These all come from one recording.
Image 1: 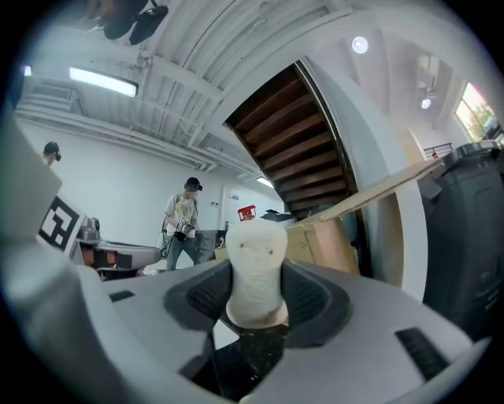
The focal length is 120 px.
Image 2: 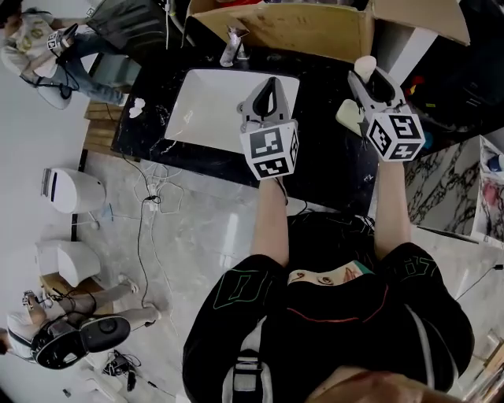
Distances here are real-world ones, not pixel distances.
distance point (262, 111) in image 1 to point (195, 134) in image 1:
3.6 feet
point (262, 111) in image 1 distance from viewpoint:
4.8 feet
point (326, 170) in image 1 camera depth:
5.8 feet
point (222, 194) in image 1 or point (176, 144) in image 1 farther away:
point (222, 194) in image 1
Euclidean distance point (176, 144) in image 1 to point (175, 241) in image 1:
6.7 feet
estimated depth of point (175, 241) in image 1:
4.2 feet
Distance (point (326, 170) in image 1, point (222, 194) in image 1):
8.0 feet
